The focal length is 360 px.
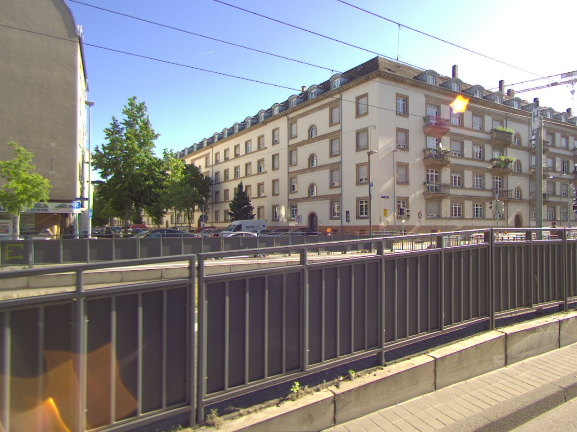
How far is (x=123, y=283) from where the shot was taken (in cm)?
913

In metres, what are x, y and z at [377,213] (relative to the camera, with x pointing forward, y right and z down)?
(31.93, 8.10, -0.19)

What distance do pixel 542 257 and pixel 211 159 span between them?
61225mm

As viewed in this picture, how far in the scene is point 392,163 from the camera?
3280 centimetres

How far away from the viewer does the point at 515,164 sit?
42138 mm

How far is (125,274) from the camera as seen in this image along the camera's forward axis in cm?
1000

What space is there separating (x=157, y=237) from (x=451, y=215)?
32.1 m

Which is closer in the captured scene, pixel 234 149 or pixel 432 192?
pixel 432 192

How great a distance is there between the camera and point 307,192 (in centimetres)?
4025

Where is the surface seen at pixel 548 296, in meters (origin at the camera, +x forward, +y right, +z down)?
(3.89, 3.00, 0.89)

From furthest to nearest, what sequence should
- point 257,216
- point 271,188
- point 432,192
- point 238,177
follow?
1. point 238,177
2. point 257,216
3. point 271,188
4. point 432,192

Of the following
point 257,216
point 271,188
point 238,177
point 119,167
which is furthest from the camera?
point 238,177

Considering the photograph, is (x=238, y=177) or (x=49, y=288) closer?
(x=49, y=288)

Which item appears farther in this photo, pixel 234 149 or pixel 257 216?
pixel 234 149

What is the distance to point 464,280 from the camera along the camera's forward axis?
324cm

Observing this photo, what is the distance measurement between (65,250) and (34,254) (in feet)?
2.56

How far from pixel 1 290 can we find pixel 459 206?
3818 centimetres

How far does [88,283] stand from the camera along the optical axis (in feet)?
31.1

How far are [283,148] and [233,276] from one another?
35.4m

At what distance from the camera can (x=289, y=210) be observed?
43.2 meters

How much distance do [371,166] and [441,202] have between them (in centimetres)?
932

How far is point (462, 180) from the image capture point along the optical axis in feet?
122

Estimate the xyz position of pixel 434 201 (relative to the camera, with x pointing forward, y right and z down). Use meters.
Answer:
(35.49, 14.97, -1.43)
